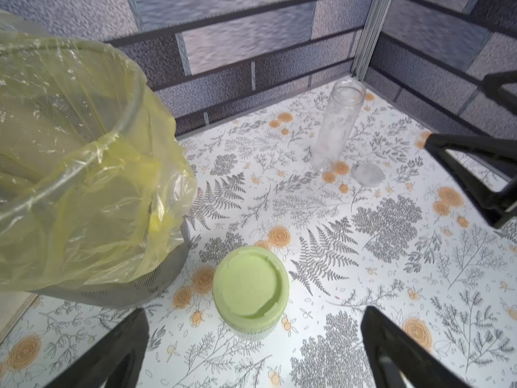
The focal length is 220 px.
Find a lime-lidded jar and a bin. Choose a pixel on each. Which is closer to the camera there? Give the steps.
Lime-lidded jar: pixel (251, 291), depth ≈ 22.4 cm
Bin: pixel (146, 285), depth ≈ 30.6 cm
Depths: 22.4 < 30.6
Closer to the camera: lime-lidded jar
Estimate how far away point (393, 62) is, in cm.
66.5
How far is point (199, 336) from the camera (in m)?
0.317
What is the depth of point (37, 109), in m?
0.266
